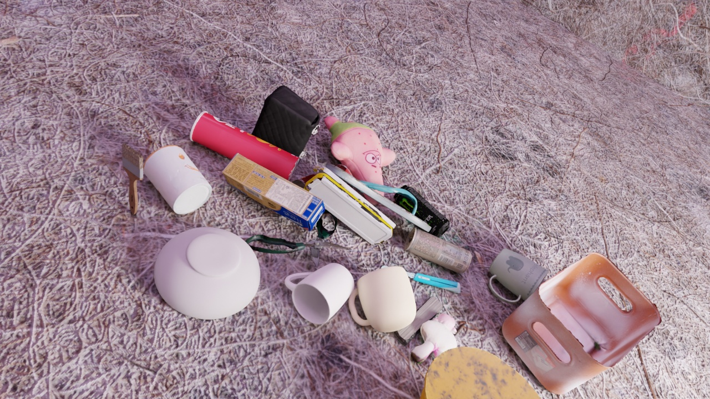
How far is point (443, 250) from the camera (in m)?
1.055
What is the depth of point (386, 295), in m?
0.869
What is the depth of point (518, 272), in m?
1.055
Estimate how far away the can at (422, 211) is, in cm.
114.7
